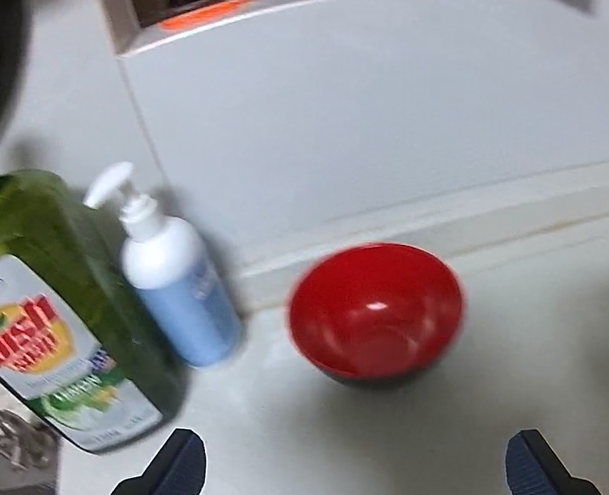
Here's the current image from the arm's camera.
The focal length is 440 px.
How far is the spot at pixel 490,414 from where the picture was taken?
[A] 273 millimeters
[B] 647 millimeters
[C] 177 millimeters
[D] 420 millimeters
A
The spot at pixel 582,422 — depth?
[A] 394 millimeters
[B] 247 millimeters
B
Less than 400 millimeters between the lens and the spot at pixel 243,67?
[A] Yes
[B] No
A
